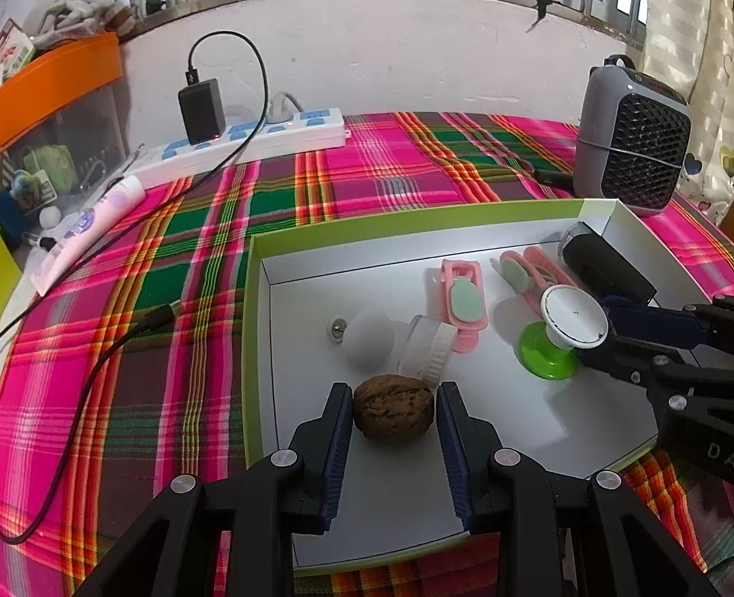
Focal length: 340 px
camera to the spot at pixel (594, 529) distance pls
Somewhere near 1.9 in.

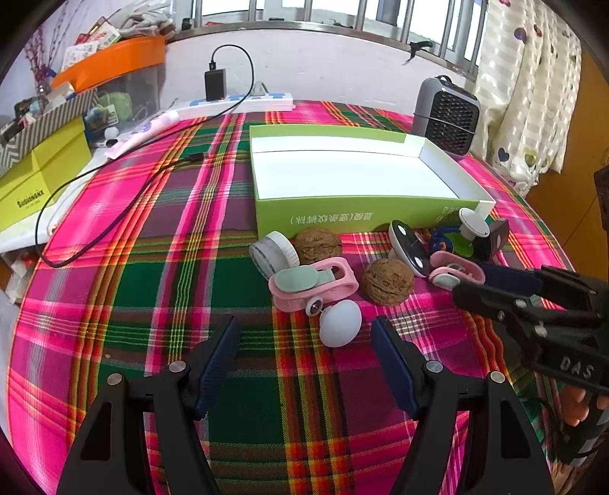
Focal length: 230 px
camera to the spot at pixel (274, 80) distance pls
Somewhere near 18.5 in.

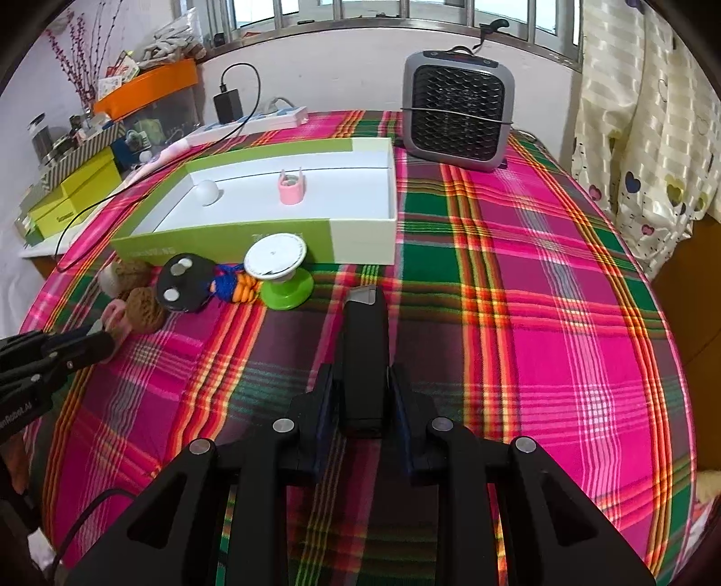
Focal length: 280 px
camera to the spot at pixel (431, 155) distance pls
Somewhere near 10.2 in.

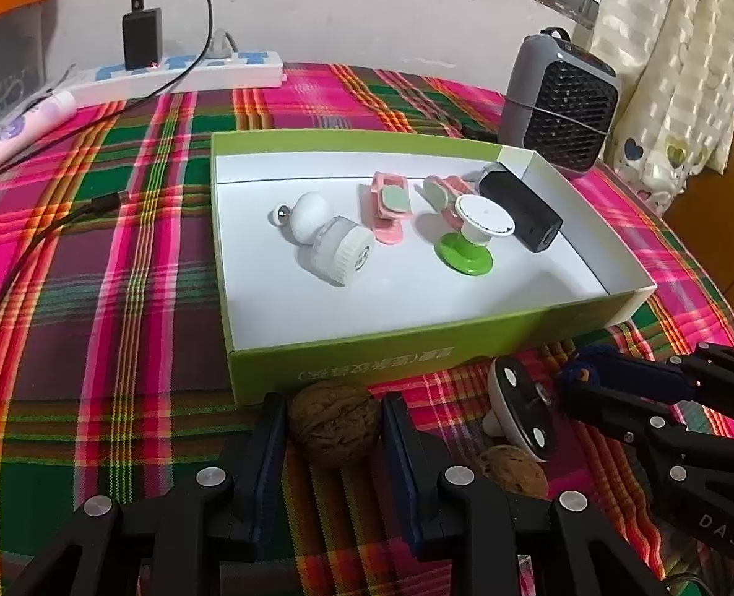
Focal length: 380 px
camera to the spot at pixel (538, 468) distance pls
Somewhere near 4.2 in.

